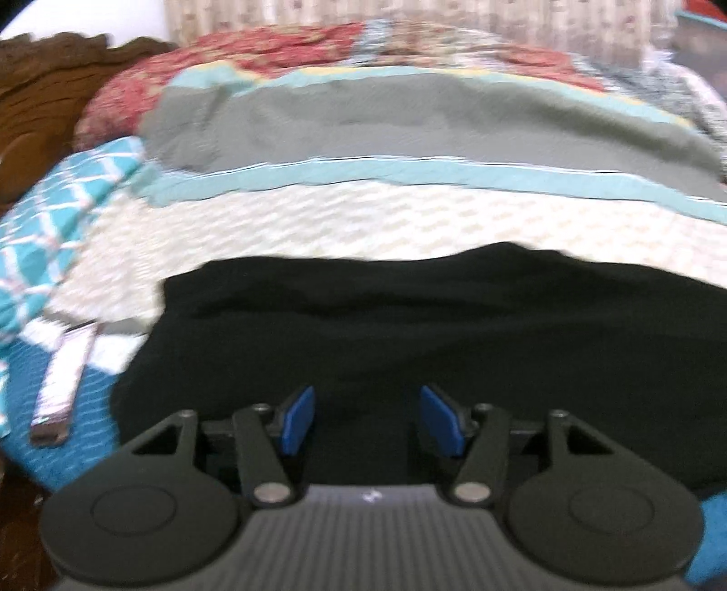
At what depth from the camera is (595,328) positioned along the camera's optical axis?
0.224 meters

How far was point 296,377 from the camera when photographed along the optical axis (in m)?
0.211

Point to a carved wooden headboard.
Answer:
(32,109)

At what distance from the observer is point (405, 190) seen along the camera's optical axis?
0.405m

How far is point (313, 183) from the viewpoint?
438 mm

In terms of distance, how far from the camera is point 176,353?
0.713ft

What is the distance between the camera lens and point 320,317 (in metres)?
0.244

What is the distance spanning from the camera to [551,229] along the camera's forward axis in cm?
33.8

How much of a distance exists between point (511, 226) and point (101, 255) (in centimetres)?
57.1

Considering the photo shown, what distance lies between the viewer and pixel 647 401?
178 millimetres

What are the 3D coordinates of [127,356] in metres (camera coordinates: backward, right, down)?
(-0.250, -0.225, 0.040)

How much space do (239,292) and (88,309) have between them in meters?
0.265

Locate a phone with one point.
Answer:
(62, 386)

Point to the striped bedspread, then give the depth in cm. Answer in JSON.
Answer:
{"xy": [409, 137], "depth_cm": 51.7}

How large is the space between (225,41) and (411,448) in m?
1.181

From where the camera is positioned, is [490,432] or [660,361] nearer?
[490,432]

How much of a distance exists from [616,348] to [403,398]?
171 mm

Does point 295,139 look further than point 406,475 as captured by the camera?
Yes

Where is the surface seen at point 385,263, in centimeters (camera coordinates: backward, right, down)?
(-28.4, 1.1, -4.1)

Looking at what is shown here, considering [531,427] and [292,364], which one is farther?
[292,364]
